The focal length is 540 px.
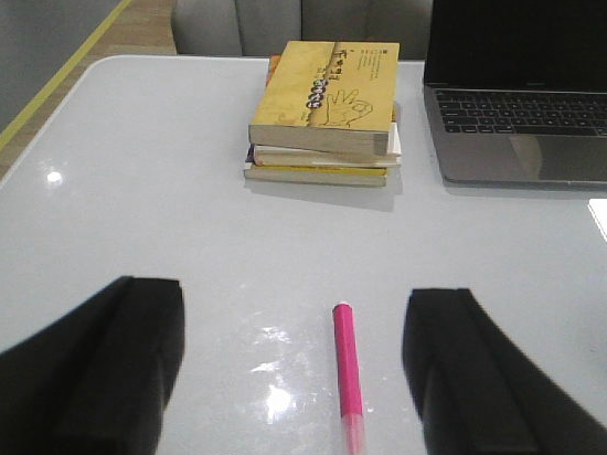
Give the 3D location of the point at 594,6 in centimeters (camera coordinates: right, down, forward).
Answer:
(35.9, -27.3, 66.1)

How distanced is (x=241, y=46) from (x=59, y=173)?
1.796 feet

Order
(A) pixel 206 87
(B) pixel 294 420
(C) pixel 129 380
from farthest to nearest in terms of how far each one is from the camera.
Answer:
1. (A) pixel 206 87
2. (B) pixel 294 420
3. (C) pixel 129 380

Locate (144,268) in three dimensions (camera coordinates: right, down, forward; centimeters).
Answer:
(-14.4, 3.7, 49.1)

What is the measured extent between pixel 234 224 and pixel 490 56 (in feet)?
1.37

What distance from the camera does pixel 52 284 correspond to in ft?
1.57

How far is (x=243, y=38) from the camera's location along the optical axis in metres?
1.02

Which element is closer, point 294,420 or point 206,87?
point 294,420

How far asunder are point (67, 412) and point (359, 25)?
1.05 meters

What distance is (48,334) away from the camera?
8.3 cm

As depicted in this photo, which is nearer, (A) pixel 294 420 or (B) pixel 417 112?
(A) pixel 294 420

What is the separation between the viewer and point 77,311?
0.09 m

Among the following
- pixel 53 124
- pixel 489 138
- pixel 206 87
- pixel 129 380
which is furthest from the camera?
pixel 206 87

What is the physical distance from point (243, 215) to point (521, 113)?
37.9 centimetres

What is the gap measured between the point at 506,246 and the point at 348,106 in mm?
212

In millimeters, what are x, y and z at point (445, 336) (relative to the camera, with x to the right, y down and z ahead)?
(23, 18, 91)

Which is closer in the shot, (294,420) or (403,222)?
(294,420)

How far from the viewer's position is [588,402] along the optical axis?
399 millimetres

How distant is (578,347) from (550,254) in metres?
0.10

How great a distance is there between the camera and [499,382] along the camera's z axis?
81mm

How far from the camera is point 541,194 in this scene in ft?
1.87

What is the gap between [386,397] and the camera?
40.0 centimetres

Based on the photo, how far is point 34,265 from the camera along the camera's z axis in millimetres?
494
